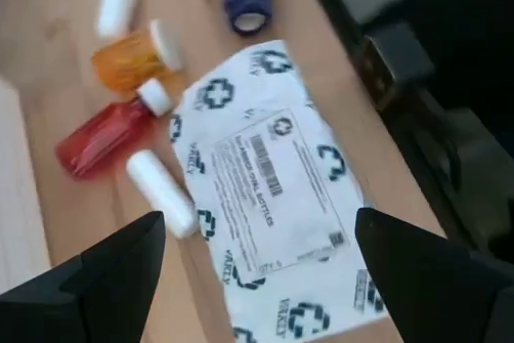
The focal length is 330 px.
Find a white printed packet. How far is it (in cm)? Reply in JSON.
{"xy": [275, 189], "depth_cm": 20.8}
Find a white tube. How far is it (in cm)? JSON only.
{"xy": [155, 182], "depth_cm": 25.7}
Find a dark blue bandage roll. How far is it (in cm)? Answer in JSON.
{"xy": [250, 4], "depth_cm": 25.8}
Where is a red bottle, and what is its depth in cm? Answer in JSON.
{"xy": [86, 152], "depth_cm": 27.3}
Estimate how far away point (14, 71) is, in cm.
34.1
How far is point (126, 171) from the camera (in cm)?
28.5
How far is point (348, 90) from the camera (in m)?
0.257
